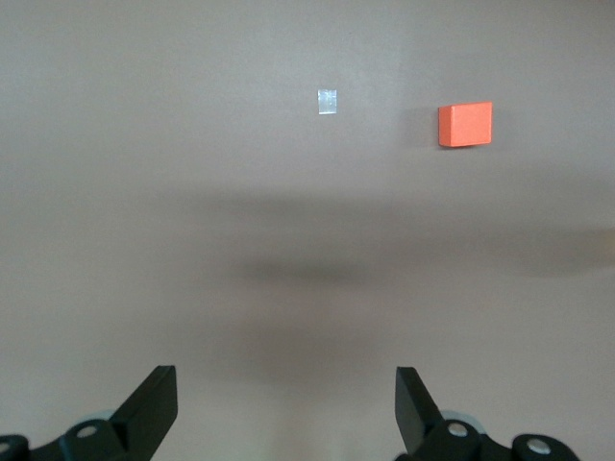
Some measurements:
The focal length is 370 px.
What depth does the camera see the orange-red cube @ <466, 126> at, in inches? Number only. 17.8
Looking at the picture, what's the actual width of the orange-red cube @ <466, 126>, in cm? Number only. 6.4
